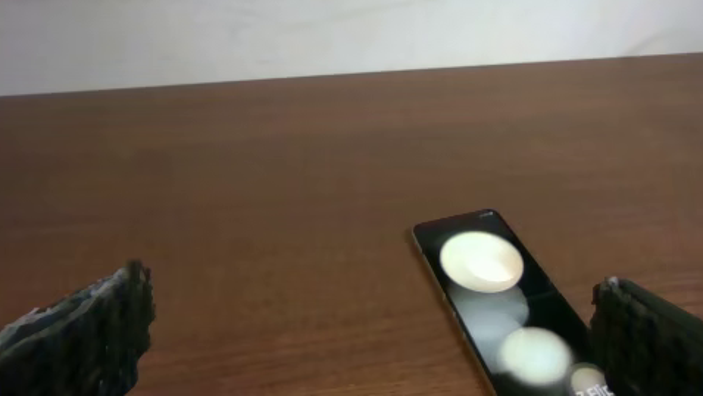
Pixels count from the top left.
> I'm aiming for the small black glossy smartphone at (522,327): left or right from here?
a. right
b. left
a.
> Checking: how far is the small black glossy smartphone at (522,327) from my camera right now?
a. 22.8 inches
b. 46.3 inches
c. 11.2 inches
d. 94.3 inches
c.
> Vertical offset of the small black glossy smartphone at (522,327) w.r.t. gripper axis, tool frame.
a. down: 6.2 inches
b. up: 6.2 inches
a.
